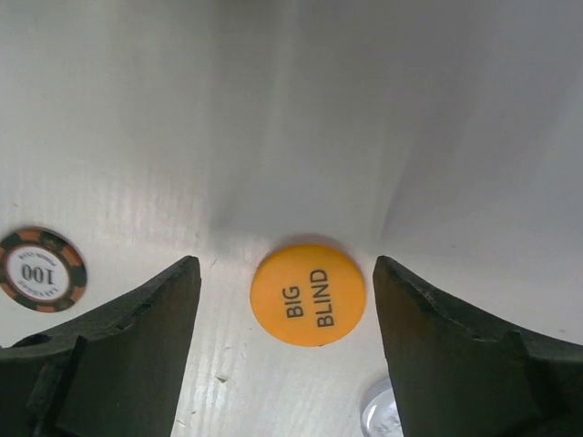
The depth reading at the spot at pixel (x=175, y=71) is 0.14 m.
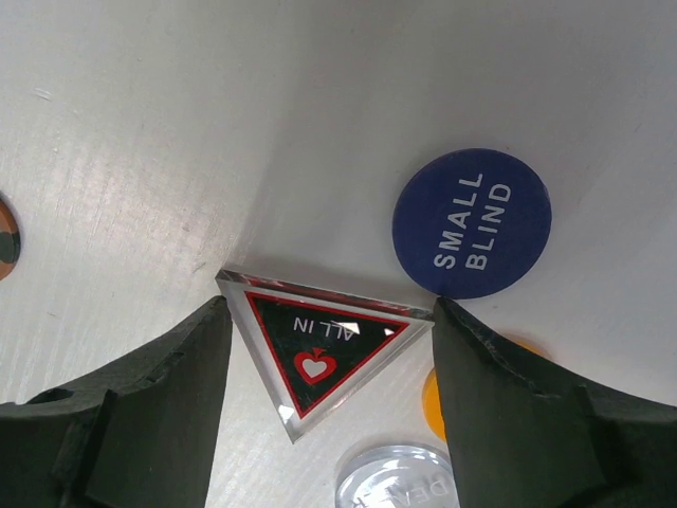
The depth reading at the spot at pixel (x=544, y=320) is 0.15 m.
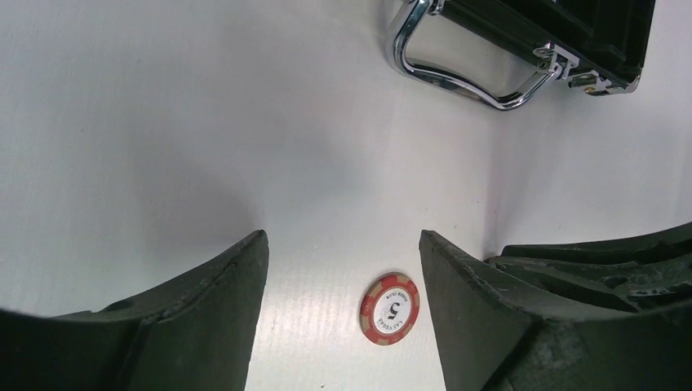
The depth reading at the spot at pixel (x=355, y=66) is 0.17 m.
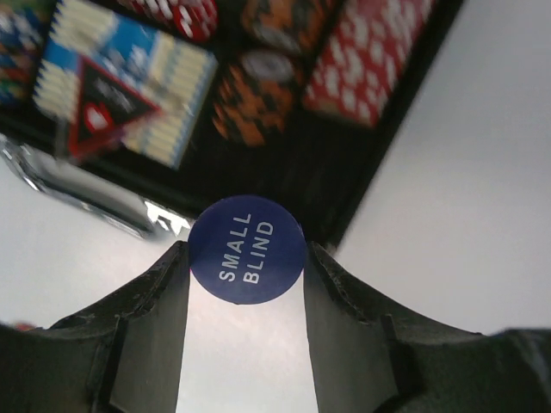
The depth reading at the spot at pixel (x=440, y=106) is 0.22 m.
